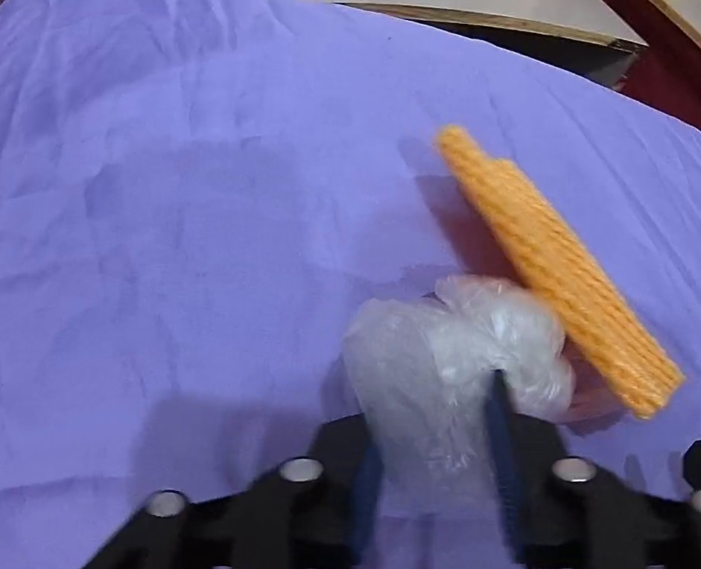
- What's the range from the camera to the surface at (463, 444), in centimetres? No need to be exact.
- Maybe 11 cm.
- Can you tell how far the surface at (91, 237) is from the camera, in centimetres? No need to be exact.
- The surface at (91, 237) sits about 17 cm away.
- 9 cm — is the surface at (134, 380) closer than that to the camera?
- No.
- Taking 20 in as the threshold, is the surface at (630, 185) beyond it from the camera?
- No.
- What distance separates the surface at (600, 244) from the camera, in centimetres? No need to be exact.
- It's 21 cm away.
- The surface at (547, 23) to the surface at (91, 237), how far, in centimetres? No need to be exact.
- It's about 46 cm.
